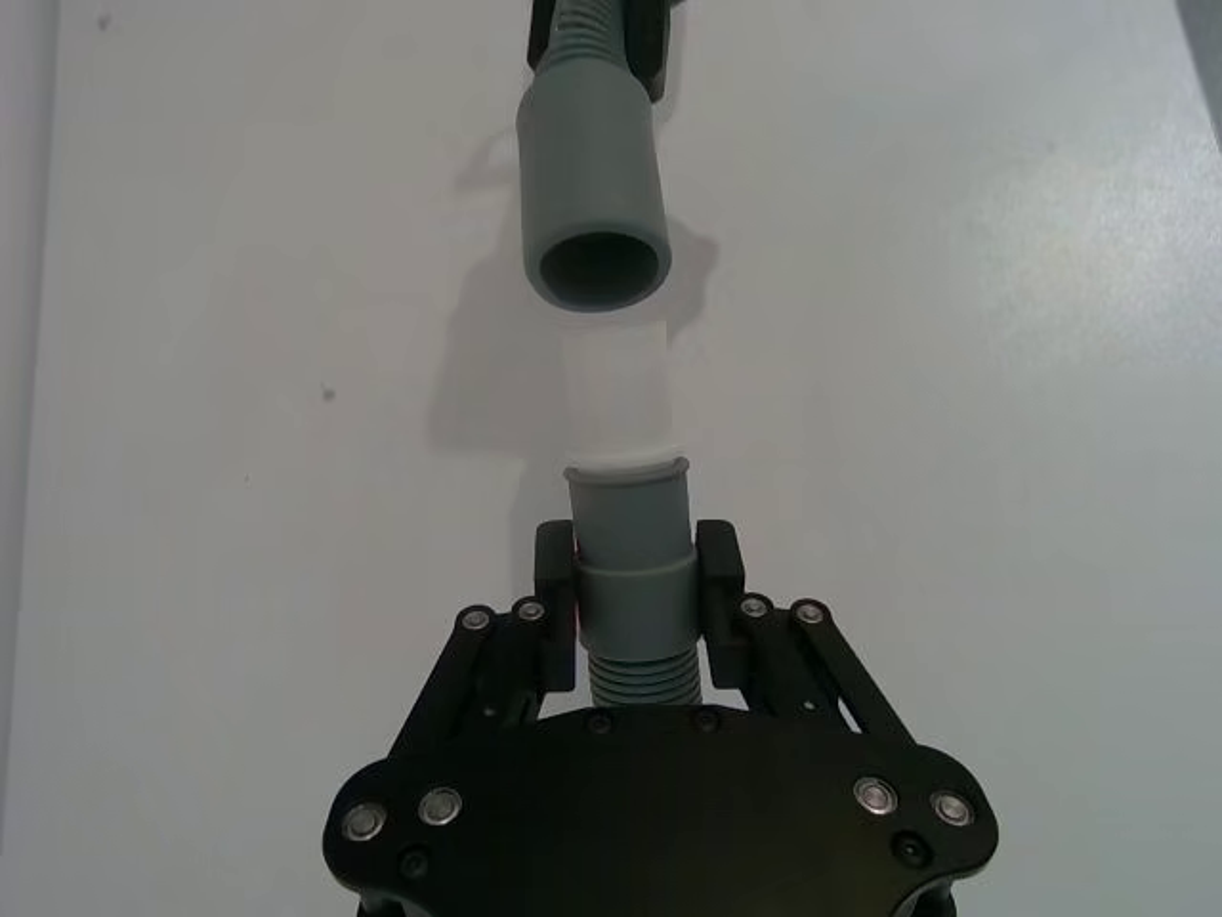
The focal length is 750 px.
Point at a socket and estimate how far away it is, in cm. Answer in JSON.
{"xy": [598, 201], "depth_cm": 12.9}
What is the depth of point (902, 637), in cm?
22.9
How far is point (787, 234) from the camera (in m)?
0.269
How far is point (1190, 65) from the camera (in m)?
0.247
